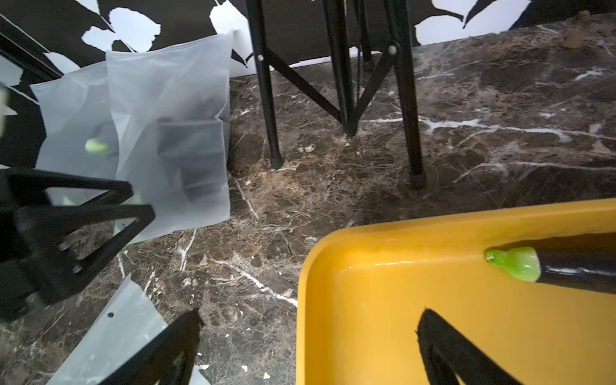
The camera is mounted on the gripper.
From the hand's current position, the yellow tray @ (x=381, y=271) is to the right.
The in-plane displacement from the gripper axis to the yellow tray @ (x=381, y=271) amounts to 85 mm to the right and 89 mm down.
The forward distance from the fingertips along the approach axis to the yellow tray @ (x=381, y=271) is 120 mm.
